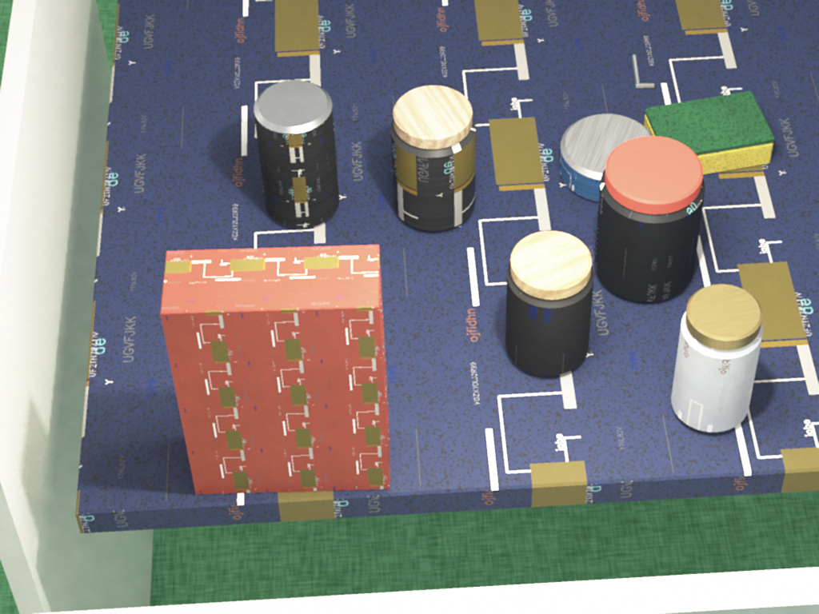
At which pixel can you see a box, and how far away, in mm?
(279, 367), 1289 mm

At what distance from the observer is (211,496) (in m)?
1.40

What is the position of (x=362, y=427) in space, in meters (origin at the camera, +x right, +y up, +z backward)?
(-0.035, -0.089, -1.343)

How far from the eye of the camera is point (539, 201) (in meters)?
1.60

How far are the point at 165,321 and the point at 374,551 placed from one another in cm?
96.0

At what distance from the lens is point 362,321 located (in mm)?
1253

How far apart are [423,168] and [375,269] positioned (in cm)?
27.4

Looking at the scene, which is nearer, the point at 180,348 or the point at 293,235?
the point at 180,348

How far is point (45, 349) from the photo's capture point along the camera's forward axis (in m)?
1.55

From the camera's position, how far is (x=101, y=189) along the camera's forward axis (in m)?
1.92

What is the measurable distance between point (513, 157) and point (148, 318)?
1.199 feet

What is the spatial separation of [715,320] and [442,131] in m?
0.29

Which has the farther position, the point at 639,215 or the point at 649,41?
the point at 649,41

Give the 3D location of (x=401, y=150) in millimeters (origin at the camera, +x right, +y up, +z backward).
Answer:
(-6, 131, -1519)

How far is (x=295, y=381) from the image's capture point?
51.24 inches

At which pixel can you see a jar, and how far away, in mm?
(649, 218), 1444 mm

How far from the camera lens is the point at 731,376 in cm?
137.3

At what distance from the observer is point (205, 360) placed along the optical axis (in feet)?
4.20

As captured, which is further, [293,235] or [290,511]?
[293,235]
